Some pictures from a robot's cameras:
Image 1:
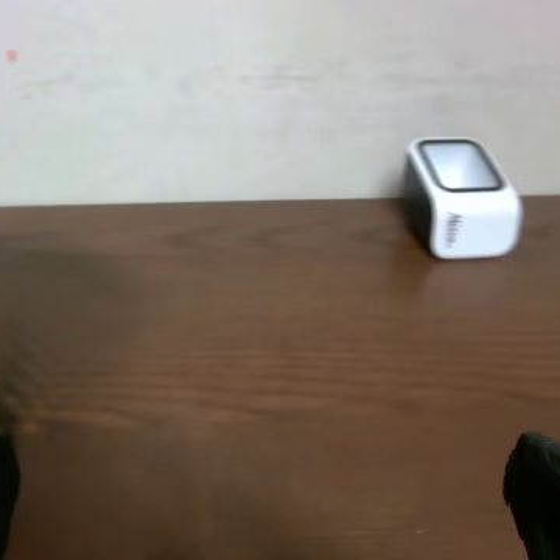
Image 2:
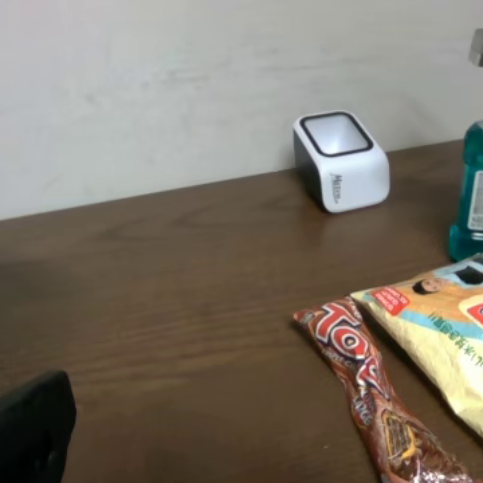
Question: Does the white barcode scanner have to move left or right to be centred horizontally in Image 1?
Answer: left

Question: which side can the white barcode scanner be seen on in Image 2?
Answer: right

